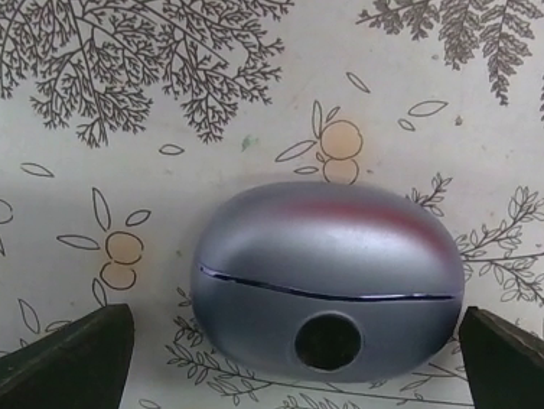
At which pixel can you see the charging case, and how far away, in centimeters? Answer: [328, 278], 12 cm
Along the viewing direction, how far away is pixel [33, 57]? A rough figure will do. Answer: 13 cm
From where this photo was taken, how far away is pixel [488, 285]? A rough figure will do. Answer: 15 cm
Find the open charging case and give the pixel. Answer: I don't see any open charging case in this image.
